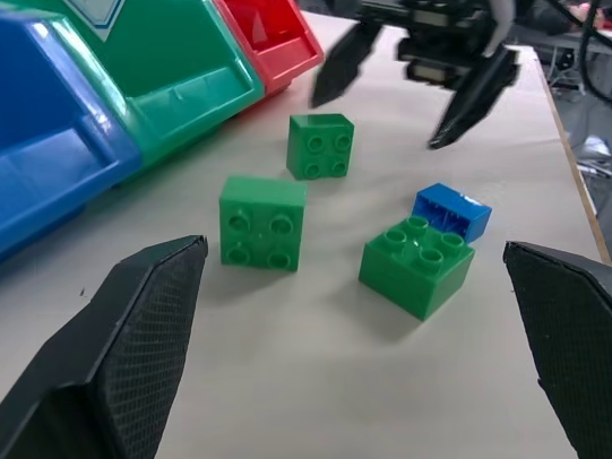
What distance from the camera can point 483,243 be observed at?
0.701 ft

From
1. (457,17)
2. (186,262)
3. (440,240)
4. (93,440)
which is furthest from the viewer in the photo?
(457,17)

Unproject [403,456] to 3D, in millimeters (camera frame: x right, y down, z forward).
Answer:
(26, 62, 120)

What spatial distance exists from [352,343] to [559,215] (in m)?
0.161

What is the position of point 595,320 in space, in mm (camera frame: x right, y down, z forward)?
(46, 15, 69)

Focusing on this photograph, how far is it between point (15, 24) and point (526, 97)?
1.408 ft

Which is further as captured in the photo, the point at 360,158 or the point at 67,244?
the point at 360,158

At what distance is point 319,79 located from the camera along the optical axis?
289 mm

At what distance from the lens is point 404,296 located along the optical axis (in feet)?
0.554

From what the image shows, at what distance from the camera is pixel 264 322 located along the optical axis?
0.161m

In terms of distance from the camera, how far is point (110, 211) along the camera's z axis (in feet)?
0.688

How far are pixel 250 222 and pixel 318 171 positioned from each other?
0.303 ft

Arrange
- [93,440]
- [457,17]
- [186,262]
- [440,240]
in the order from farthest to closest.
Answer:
[457,17], [440,240], [186,262], [93,440]

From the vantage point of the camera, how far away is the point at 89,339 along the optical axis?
6.3 cm

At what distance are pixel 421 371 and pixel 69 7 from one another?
315 millimetres

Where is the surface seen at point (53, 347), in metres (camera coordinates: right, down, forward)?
(-0.035, 0.016, 0.063)

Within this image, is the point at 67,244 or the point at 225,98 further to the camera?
the point at 225,98

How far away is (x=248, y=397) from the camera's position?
0.133 m

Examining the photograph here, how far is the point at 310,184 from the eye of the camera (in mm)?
250

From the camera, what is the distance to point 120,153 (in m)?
0.179

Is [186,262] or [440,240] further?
[440,240]

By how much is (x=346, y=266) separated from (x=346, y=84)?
14.9cm

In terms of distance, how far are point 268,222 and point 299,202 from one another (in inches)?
0.53
